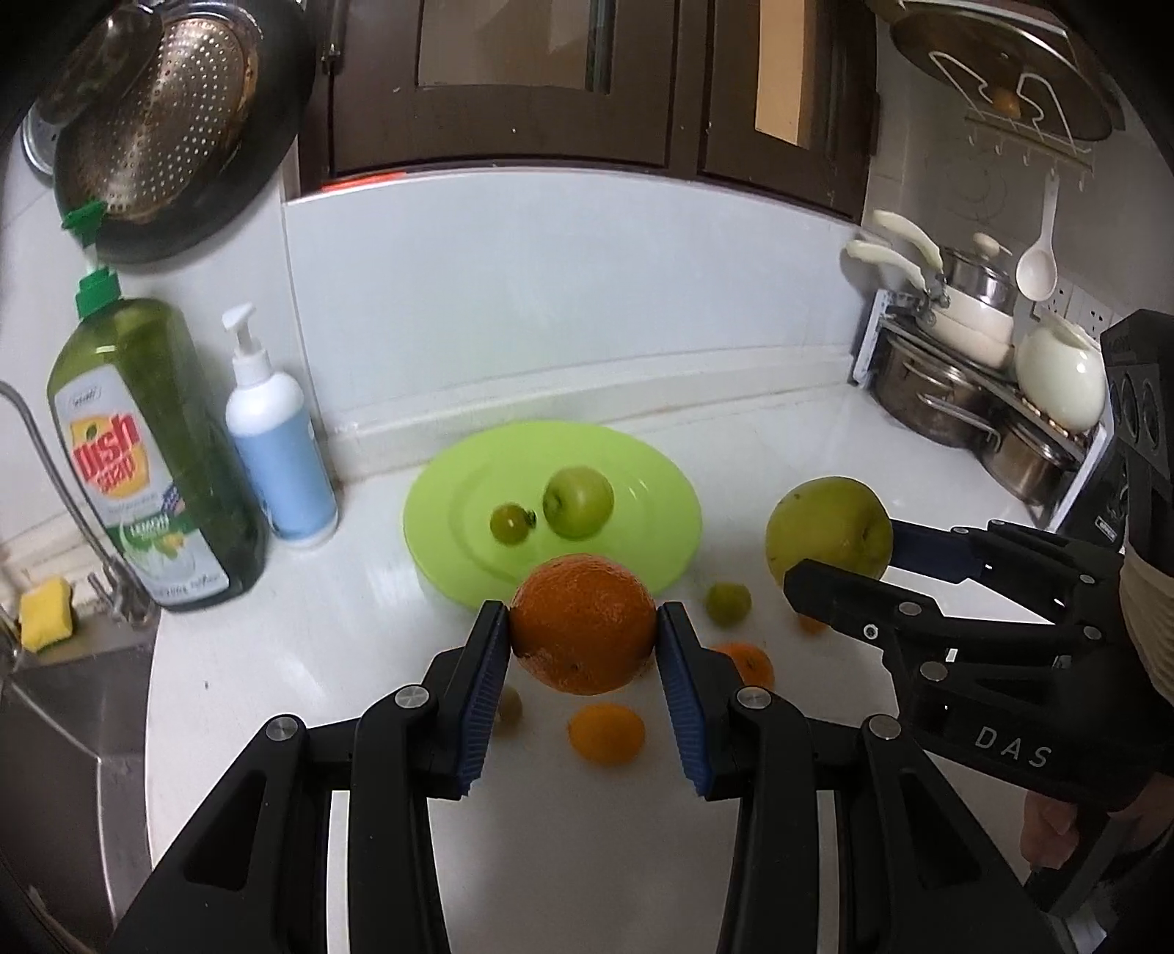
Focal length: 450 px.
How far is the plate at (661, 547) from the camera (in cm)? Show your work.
True span ≈ 22.3 cm
Edges: (402, 522), (698, 499)
Span in the image = √((698 - 402)² + (522 - 499)²) = 297 px
Distance from the camera = focal length × true span / span in the image = 450 × 22.3 / 297 = 33.8 cm
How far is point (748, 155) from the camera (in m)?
0.401
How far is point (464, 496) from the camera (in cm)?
34.7
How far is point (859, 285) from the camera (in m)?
0.521
